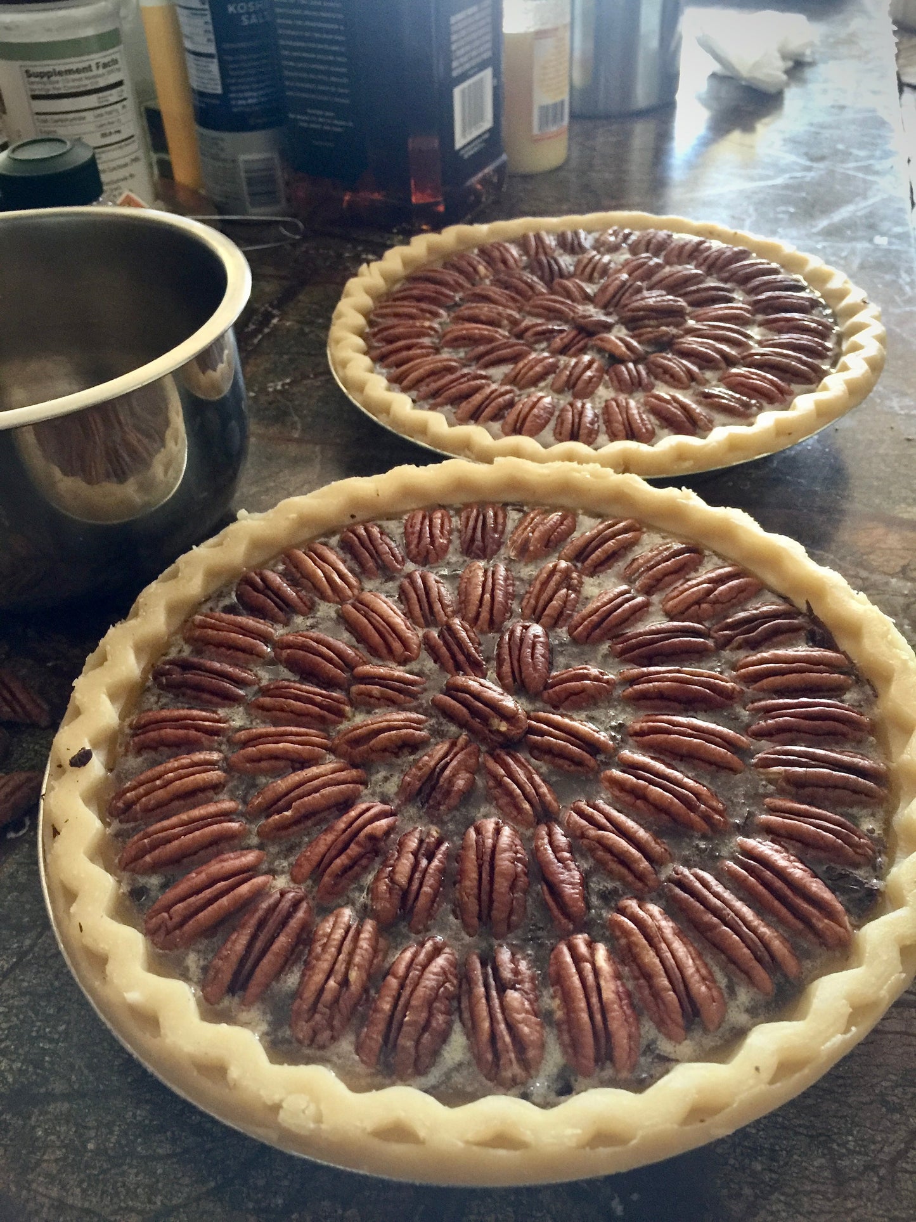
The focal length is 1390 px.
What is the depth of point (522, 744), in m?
0.43
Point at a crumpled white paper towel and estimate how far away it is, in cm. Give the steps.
Location: (759, 45)
Edges: (698, 42), (812, 48)
Size in pixels = √((812 - 698)² + (48 - 42)²) = 114 px
Actual size ≈ 8.2 cm
Depth = focal length × actual size / size in pixels = 1390 × 8.2 / 114 = 100.0 cm
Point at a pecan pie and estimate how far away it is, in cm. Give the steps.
Location: (607, 341)
Edges: (333, 336), (881, 351)
Size in pixels = √((881 - 333)² + (351 - 336)²) = 548 px
Actual size ≈ 23.1 cm
Depth = focal length × actual size / size in pixels = 1390 × 23.1 / 548 = 58.6 cm
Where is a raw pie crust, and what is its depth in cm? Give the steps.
Location: (617, 452)
Edges: (329, 345), (881, 369)
Size in pixels = √((881 - 329)² + (369 - 345)²) = 553 px
Actual size ≈ 22.2 cm
Depth = focal length × actual size / size in pixels = 1390 × 22.2 / 553 = 55.8 cm
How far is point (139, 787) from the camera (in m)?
0.42
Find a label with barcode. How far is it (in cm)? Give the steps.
Location: (473, 108)
Edges: (456, 150), (485, 68)
Size in pixels = √((485 - 456)² + (150 - 68)²) = 87 px
Actual size ≈ 4.3 cm
Depth = focal length × actual size / size in pixels = 1390 × 4.3 / 87 = 68.7 cm
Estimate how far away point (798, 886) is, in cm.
39.5
